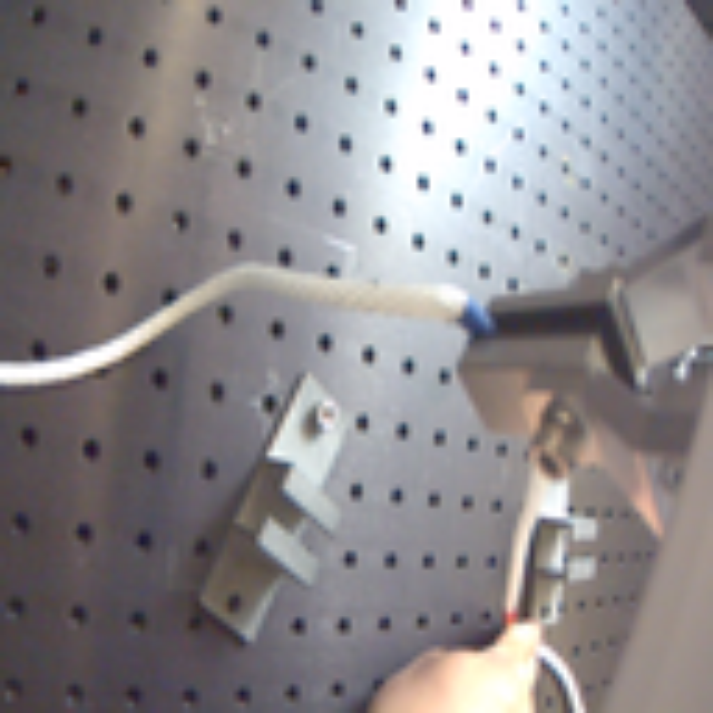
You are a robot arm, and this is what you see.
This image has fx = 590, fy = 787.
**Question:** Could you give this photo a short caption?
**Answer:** Metal bracket on a perforated board

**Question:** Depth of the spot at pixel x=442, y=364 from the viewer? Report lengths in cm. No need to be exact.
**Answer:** 30 centimetres

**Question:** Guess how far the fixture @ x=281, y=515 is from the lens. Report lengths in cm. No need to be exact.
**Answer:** 24 centimetres

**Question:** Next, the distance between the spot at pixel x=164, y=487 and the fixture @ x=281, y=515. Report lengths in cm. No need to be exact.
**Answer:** 5 centimetres

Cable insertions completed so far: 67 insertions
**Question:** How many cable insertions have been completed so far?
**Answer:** 67 insertions

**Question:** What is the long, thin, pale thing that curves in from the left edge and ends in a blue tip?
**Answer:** It is a white cable or cord with a blue end.

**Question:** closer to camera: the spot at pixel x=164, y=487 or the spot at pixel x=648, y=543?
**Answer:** the spot at pixel x=164, y=487

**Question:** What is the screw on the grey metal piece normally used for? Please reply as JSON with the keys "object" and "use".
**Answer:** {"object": "screw", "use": "fastening parts together"}

